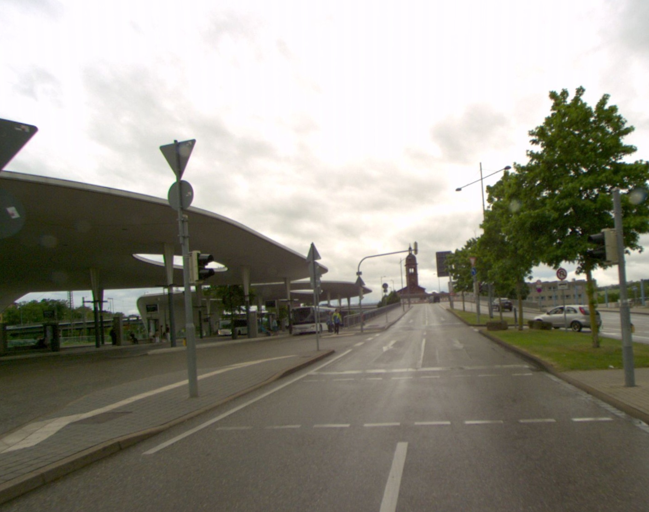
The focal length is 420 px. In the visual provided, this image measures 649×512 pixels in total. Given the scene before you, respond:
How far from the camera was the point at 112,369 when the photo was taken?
16.9 meters

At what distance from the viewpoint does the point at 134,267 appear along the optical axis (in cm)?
4057

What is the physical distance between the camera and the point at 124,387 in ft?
37.9

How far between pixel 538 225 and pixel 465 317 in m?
24.9

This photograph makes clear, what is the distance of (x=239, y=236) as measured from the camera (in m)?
29.7

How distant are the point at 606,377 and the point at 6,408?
42.5 ft

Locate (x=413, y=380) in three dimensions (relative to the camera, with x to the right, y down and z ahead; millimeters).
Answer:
(2183, 2998, 9626)

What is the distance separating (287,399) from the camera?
847 centimetres

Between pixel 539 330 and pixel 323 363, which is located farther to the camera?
pixel 539 330

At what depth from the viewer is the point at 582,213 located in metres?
12.1

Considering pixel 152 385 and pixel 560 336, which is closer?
pixel 152 385

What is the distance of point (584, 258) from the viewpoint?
12.0 meters

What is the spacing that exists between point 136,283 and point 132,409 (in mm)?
44717

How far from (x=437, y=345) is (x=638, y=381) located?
32.1ft

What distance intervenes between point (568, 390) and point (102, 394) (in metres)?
10.5

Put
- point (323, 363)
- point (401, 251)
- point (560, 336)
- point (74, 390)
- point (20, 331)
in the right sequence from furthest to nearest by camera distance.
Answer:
point (20, 331) → point (401, 251) → point (560, 336) → point (323, 363) → point (74, 390)

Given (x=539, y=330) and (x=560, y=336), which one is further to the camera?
(x=539, y=330)

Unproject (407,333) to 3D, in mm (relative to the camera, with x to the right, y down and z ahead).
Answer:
(5223, 4775, 24966)

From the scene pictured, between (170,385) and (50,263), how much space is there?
29.0 metres

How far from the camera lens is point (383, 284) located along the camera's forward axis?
132 feet

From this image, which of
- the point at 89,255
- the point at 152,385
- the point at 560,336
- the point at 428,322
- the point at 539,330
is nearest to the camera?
the point at 152,385

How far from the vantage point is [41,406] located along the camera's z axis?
9602 millimetres

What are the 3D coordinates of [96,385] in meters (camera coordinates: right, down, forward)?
(-6.18, 3.67, 12.49)
